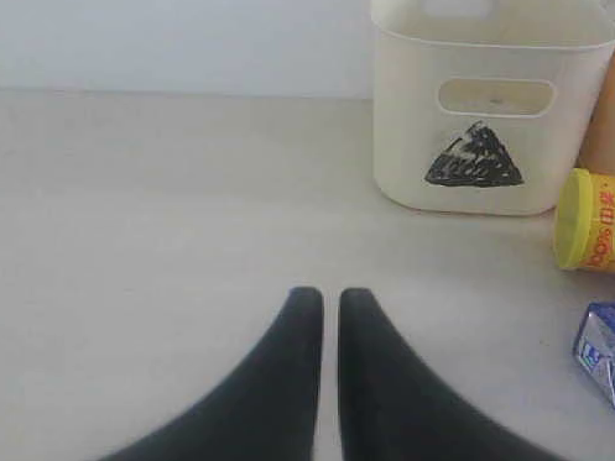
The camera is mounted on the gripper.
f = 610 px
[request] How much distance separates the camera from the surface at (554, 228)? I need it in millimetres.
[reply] 432 millimetres.
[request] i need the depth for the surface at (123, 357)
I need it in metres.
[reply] 0.372 metres.
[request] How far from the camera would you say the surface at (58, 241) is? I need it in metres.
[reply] 0.465 metres.
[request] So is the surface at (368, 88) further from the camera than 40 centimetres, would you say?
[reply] Yes.
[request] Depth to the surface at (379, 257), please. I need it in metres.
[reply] 0.445 metres.
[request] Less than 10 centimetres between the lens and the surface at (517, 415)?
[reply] No.
